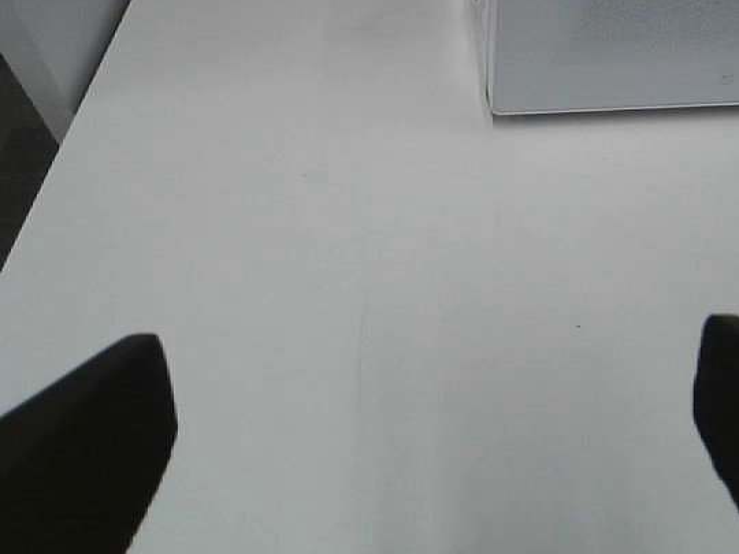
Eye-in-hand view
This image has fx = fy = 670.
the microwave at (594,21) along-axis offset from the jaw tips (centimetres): 40
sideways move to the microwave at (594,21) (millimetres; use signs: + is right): 119
